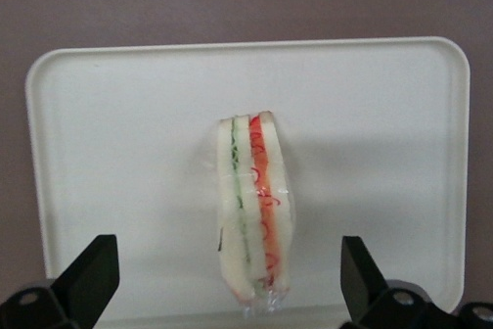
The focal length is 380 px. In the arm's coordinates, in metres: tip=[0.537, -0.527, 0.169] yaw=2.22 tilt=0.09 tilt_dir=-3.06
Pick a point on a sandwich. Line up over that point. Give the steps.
Sandwich: pixel (253, 208)
Going straight down, the gripper lands at: (235, 178)
Error right in the picture ≈ 0.013 m
Error up in the picture ≈ -0.017 m
Picture right, in the arm's axes = (cos(yaw), sin(yaw)) = (cos(2.22), sin(2.22)) = (-0.605, 0.797)
Picture up, in the arm's axes = (-sin(yaw), cos(yaw)) = (-0.797, -0.605)
Move = error right * picture right + error up * picture up = 0.013 * (-0.605, 0.797) + (-0.017) * (-0.797, -0.605) = (0.006, 0.021) m
Target = tip + move = (0.537, -0.527) + (0.006, 0.021) = (0.543, -0.506) m
Length of the move = sqrt(0.006^2 + 0.021^2) = 0.022 m
Lined up before the move (within 0.02 m)? 0.022 >= 0.02, so no
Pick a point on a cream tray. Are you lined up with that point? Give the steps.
Cream tray: pixel (121, 134)
Going straight down, the gripper lands at: (235, 178)
Error right in the picture ≈ -0.096 m
Error up in the picture ≈ 0.027 m
Picture right, in the arm's axes = (cos(yaw), sin(yaw)) = (cos(2.22), sin(2.22)) = (-0.605, 0.797)
Picture up, in the arm's axes = (-sin(yaw), cos(yaw)) = (-0.797, -0.605)
Move = error right * picture right + error up * picture up = -0.096 * (-0.605, 0.797) + 0.027 * (-0.797, -0.605) = (0.037, -0.093) m
Target = tip + move = (0.537, -0.527) + (0.037, -0.093) = (0.574, -0.620) m
Length of the move = sqrt(0.037^2 + (-0.093)^2) = 0.100 m
Lined up (within 0.02 m)? 0.100 >= 0.02, so no
